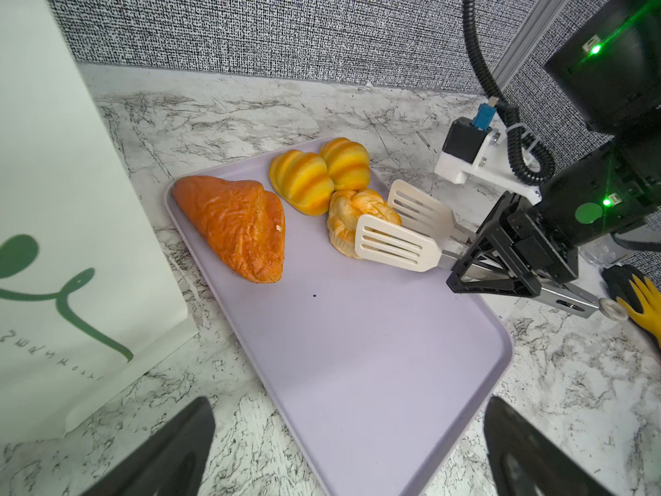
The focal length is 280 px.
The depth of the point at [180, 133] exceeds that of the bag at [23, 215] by 11.0 inches.
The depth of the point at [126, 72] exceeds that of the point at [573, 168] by 8.1 inches.
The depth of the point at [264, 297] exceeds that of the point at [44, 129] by 8.0 inches.
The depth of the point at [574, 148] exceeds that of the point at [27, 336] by 17.7 inches.
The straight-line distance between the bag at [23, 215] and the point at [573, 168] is 12.2 inches.
